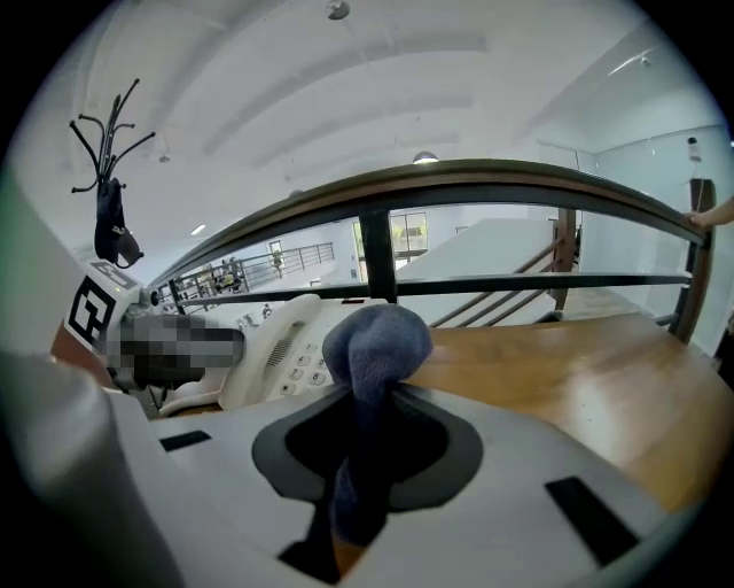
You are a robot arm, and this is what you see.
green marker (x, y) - can't see any green marker
